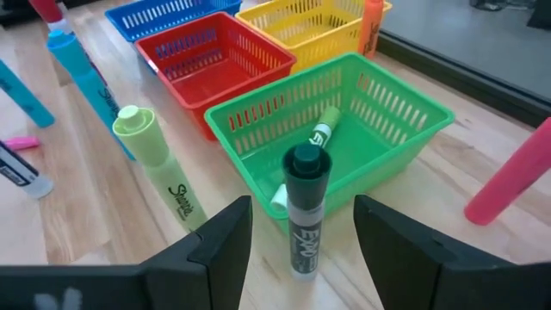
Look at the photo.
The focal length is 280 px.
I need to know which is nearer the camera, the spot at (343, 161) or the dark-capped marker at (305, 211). the dark-capped marker at (305, 211)
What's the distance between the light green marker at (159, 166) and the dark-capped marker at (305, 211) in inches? ~3.0 inches
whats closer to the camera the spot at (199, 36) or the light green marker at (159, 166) the light green marker at (159, 166)
